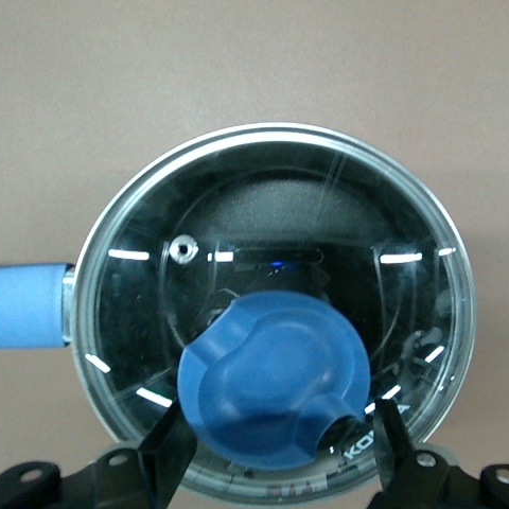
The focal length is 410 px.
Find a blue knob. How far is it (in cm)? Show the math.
Pixel: (278, 368)
Edges: (208, 446), (342, 315)
Size in the image = √((342 − 208)² + (446 − 315)²) = 187 px
Real size ≈ 5.8 cm
Depth = focal length × real size / size in the image = 410 × 5.8 / 187 = 12.7 cm
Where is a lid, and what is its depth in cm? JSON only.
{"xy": [251, 211], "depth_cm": 17.8}
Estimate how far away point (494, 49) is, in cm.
24.7
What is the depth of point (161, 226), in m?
0.172
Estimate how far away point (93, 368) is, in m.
0.172
